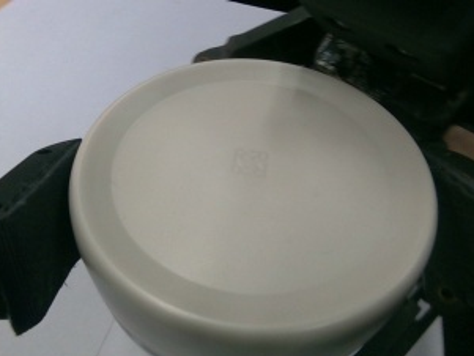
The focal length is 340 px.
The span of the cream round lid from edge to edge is 79 mm.
